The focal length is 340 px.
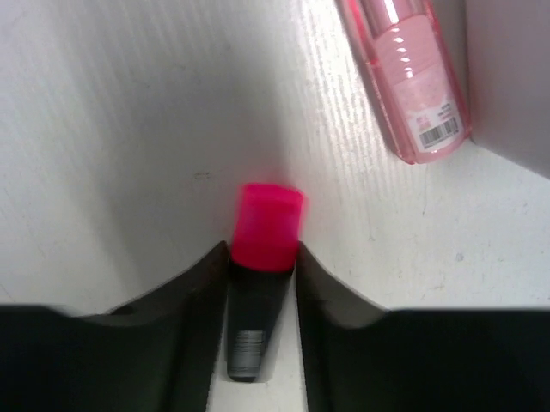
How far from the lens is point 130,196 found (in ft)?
0.448

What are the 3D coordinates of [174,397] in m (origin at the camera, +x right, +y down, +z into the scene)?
(-0.022, 0.042, 0.074)

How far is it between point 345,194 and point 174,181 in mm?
69

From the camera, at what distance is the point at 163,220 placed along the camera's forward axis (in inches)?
5.57

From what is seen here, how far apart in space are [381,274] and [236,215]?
0.073 meters

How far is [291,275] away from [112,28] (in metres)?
0.112

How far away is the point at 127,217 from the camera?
140 millimetres

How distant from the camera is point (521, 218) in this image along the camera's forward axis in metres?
0.146

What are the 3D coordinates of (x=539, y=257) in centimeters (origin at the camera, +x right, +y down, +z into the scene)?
(12.3, 2.1, 15.4)

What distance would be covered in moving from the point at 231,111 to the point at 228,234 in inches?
2.04

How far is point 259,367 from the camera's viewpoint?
0.157 m

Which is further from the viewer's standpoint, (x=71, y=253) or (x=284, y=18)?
(x=71, y=253)

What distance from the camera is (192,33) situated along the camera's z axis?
0.113 m

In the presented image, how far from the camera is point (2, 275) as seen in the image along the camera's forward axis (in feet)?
0.496

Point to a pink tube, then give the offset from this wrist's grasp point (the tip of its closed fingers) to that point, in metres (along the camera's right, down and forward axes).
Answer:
(405, 77), offset (0.048, -0.060, -0.041)

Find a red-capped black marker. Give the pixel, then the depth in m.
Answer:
(268, 224), 0.127 m

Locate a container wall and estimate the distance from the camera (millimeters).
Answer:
(516, 77), 96 millimeters

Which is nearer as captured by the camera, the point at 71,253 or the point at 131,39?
the point at 131,39

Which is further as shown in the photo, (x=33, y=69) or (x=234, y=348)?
(x=234, y=348)

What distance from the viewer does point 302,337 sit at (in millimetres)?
111
